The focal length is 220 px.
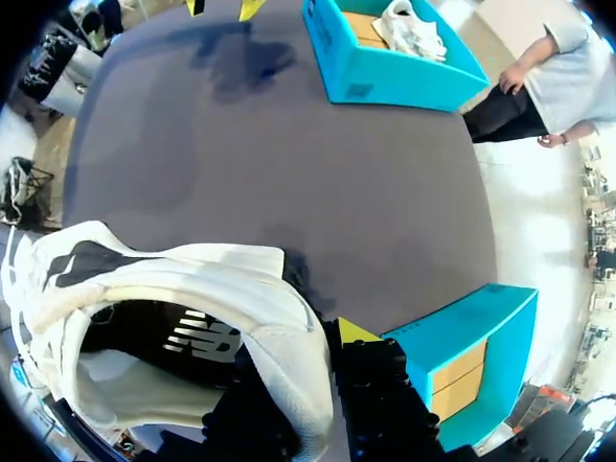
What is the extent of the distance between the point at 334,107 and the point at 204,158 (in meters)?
0.234

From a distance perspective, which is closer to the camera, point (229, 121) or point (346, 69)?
point (346, 69)

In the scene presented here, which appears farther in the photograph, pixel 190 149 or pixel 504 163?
pixel 504 163

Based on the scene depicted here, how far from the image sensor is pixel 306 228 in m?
0.322

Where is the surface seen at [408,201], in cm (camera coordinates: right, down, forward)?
(17.1, -5.2, 34.6)

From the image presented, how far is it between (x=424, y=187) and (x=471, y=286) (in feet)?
0.769

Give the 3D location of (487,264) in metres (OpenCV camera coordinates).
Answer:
(0.399, 0.073, 0.366)

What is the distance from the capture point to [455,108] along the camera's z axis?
1.162 ft

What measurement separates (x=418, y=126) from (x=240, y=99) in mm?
340

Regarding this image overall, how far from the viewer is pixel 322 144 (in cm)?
33.4

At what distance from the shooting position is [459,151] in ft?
1.227

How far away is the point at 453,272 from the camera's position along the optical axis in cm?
35.0

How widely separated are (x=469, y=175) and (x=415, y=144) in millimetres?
152

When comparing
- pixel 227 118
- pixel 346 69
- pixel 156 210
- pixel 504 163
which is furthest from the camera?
pixel 504 163

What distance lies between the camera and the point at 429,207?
0.351 meters

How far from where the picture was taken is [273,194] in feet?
1.047

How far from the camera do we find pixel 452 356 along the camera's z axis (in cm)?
19.3

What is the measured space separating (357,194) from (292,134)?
0.468 feet

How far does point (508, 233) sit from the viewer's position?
1344 mm

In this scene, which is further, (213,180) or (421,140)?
(421,140)

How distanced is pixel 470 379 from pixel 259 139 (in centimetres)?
70.4

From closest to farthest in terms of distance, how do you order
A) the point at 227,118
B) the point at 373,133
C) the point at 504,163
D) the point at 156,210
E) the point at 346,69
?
the point at 346,69, the point at 156,210, the point at 227,118, the point at 373,133, the point at 504,163

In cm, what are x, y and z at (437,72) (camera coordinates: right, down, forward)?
(20.2, -26.0, 23.9)
